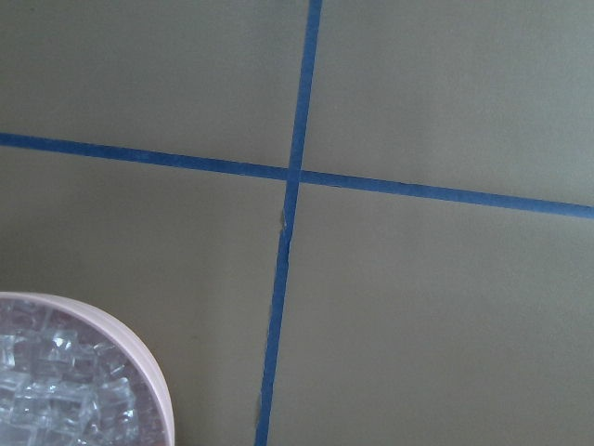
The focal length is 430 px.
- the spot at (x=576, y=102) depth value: 0.357 m.
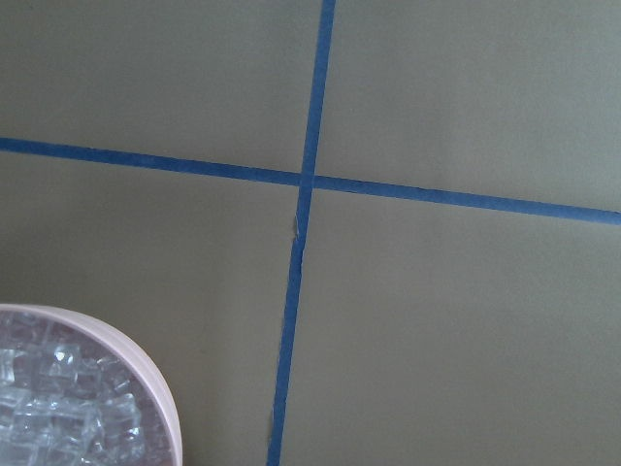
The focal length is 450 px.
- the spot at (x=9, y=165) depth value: 0.335 m.
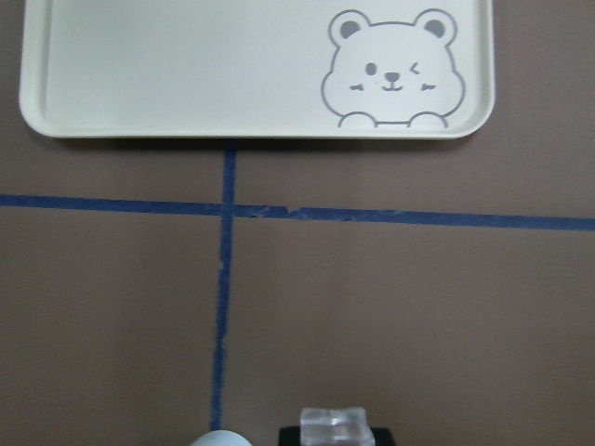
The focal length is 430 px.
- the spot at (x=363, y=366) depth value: 0.336 m.
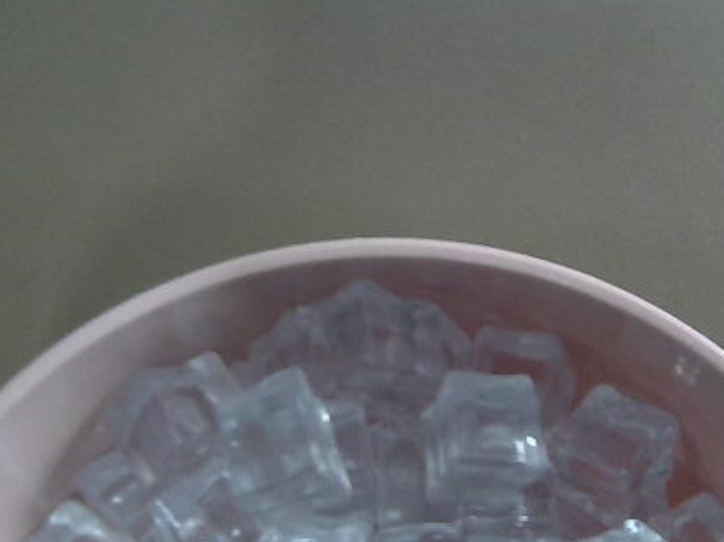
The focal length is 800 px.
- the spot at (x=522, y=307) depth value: 0.182 m.
